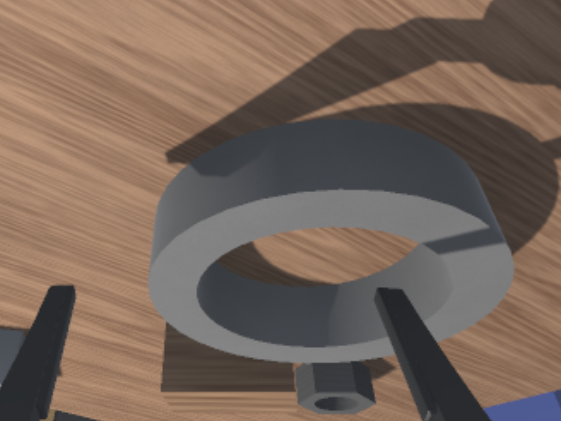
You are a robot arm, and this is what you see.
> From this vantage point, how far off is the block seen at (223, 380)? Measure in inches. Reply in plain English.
Somewhere near 8.5 inches.
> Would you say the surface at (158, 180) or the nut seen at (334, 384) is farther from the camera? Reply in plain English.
Looks like the nut seen at (334, 384).
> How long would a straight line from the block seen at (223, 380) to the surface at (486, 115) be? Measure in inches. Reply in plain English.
Roughly 5.6 inches.
